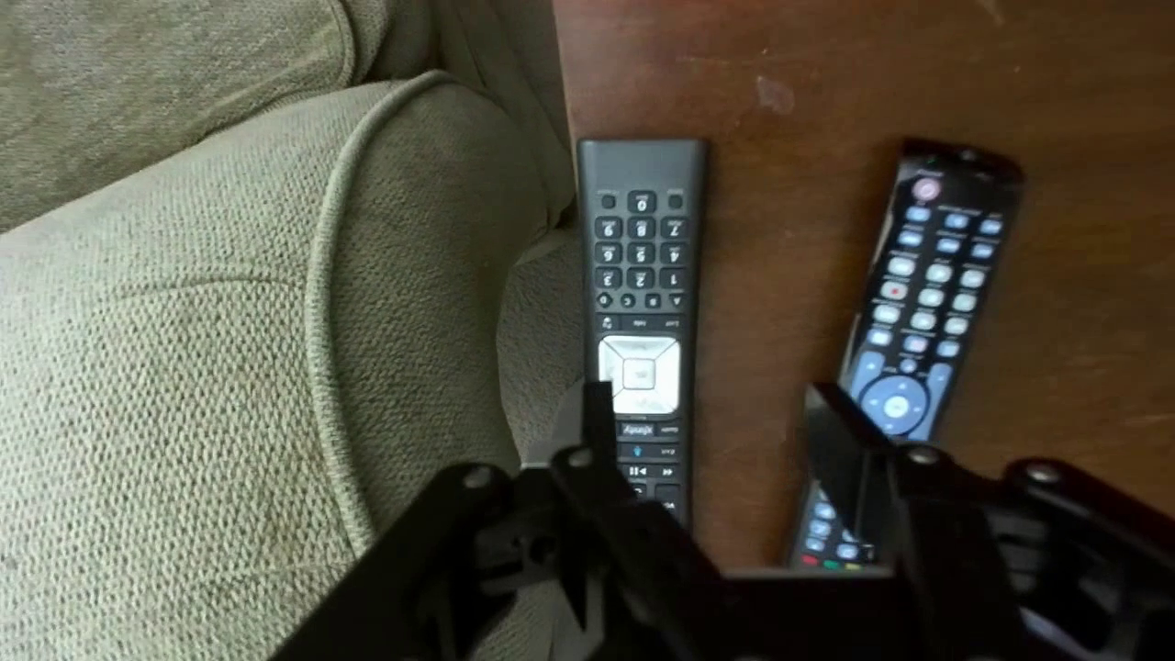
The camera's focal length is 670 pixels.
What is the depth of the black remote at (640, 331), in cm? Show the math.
True size ~ 4.5 cm
Endpoints: (585, 329), (694, 333)
Apparent size = sqrt((694 - 585)**2 + (333 - 329)**2) = 109 px
Distance = focal length * true size / apparent size = 670 * 4.5 / 109 = 27.7 cm
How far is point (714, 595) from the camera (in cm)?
8.3
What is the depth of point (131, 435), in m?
0.213
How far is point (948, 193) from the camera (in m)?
0.249
